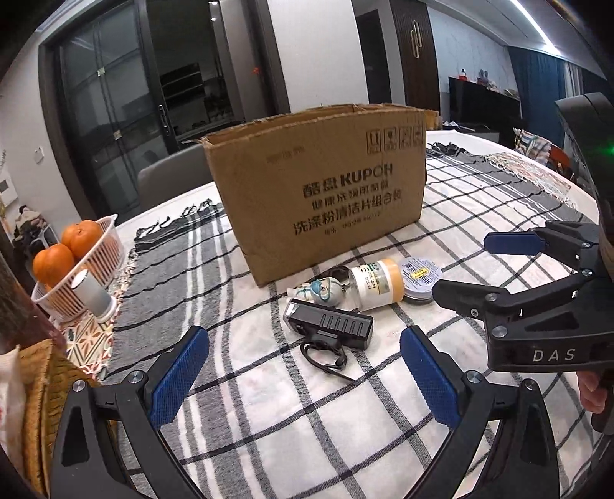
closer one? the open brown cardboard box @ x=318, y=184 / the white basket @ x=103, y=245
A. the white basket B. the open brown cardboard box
B
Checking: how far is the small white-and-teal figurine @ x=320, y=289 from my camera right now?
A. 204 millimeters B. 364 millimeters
A
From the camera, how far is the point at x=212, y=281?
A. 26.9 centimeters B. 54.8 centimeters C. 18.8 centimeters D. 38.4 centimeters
A
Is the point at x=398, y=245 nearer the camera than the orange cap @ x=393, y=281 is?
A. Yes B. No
B
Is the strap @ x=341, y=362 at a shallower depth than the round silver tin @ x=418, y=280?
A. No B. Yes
B
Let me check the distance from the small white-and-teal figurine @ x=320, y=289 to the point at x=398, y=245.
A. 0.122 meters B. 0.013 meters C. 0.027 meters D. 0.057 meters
A
